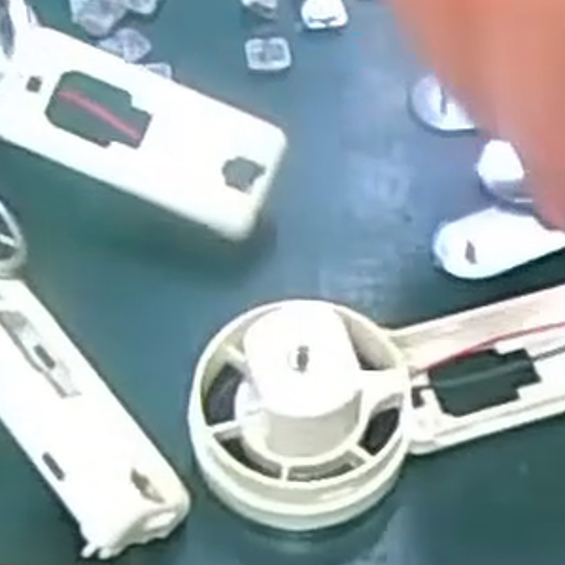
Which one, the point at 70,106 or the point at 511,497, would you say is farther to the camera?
the point at 70,106

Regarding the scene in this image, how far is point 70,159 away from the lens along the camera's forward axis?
0.27 metres

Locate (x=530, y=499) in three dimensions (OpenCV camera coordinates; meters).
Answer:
(0.046, 0.041, 0.243)

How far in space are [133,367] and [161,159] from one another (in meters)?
0.04

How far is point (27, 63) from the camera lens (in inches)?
10.70

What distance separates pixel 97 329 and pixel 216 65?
81 mm

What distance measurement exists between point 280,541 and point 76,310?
0.200 feet

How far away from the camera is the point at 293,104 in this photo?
301 millimetres

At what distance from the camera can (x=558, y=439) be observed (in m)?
0.25

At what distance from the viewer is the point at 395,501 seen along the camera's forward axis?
24.1 centimetres

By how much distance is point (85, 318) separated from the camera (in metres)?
0.26

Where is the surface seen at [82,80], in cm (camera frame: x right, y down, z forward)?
(-4.1, -4.2, 27.2)

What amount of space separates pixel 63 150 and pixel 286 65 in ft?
0.21

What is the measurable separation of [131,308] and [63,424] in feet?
0.13

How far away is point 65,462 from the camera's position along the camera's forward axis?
0.742 ft

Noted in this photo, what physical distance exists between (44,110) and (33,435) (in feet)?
0.25

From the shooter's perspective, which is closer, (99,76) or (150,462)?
(150,462)

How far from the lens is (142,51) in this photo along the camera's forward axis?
309 mm

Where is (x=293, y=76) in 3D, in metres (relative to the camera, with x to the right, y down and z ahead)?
(0.003, -0.048, 0.305)

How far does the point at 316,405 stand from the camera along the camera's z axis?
0.739 ft
